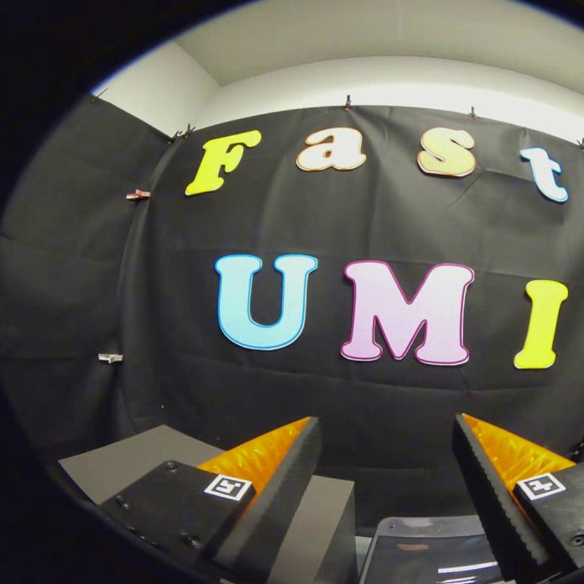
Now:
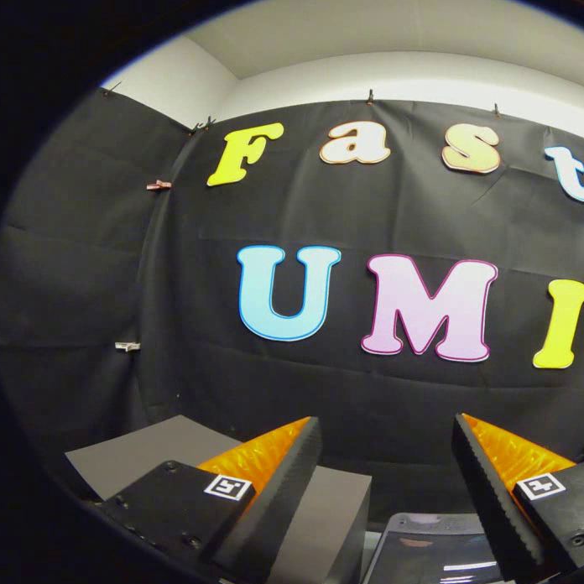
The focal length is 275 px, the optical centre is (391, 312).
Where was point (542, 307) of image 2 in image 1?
[521, 308]
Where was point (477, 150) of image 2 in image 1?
[452, 154]
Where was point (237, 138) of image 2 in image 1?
[215, 146]
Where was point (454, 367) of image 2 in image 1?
[435, 371]
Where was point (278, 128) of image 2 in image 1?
[255, 136]
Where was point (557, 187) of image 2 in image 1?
[533, 188]
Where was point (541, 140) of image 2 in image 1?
[517, 142]
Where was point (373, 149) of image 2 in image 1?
[349, 155]
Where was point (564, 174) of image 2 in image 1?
[540, 175]
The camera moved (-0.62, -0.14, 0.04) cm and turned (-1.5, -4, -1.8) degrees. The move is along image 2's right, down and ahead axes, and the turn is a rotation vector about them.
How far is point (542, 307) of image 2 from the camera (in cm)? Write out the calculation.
Match in image 1: (521, 308)
Lens distortion: too large to triangulate
Depth by eye ≈ 59.8 cm
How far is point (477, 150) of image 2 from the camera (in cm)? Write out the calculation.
Match in image 1: (452, 154)
Lens distortion: too large to triangulate
Depth by eye ≈ 56.9 cm
